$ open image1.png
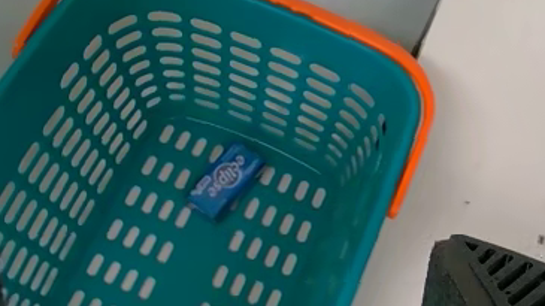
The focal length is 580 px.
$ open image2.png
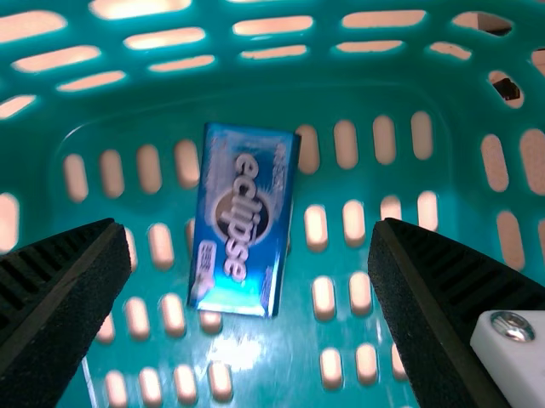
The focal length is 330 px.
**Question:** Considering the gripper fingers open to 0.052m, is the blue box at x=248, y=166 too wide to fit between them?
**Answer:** No.

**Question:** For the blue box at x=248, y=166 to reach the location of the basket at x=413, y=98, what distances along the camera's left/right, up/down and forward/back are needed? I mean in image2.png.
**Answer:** Right 0.074m, then up 0.033m, then forward 0.020m.

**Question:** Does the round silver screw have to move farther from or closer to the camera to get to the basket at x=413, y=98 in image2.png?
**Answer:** Farther.

